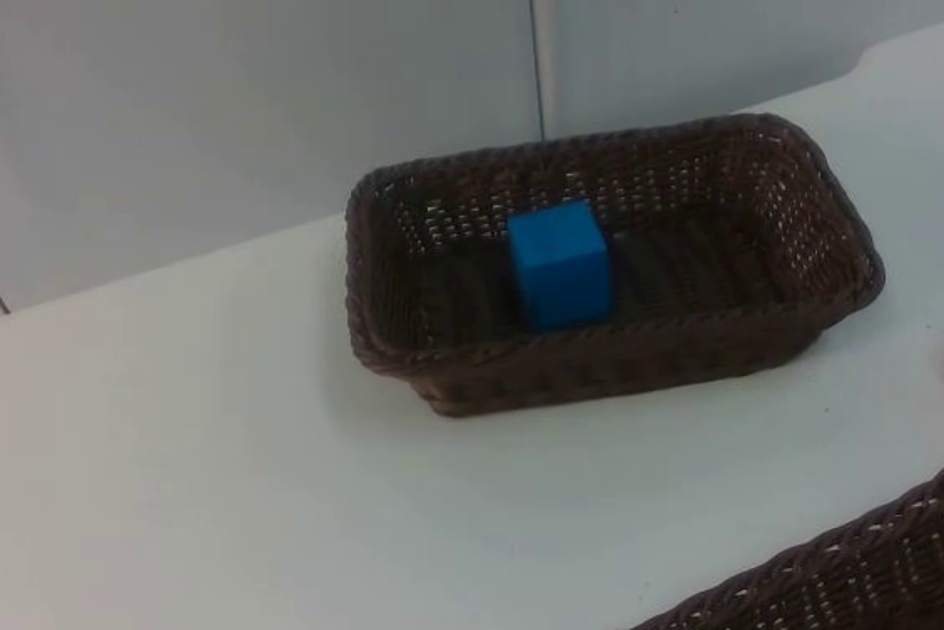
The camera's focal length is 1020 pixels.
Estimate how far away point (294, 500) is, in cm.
56.9
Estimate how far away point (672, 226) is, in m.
0.684
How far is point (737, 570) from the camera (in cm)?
51.6
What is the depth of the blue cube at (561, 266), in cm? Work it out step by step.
True span ≈ 5.3 cm
Opposite edges: (516, 276), (606, 257)
Apparent span = √((606 − 516)² + (276 − 257)²) = 92 px
Distance from the camera = focal length × true span ÷ apparent span = 1020 × 5.3 ÷ 92 = 58.8 cm
